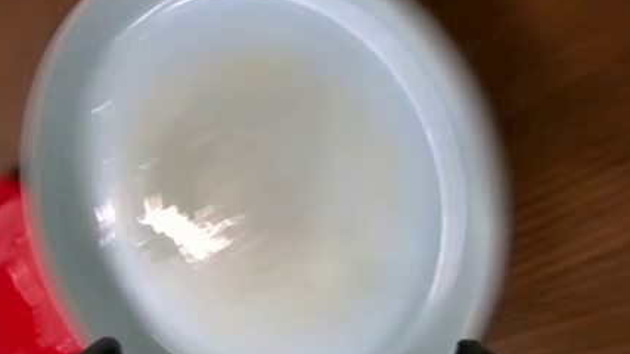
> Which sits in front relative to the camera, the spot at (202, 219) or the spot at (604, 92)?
spot at (604, 92)
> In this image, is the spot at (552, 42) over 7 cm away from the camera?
yes
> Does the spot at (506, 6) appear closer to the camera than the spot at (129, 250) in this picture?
yes
